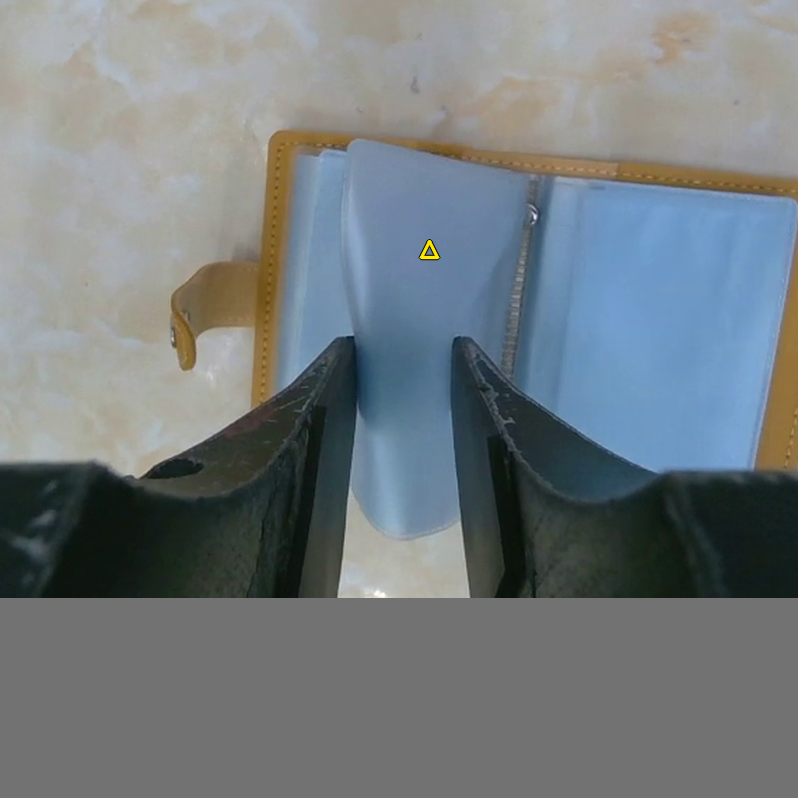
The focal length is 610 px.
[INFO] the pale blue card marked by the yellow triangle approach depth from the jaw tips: 0.026 m.
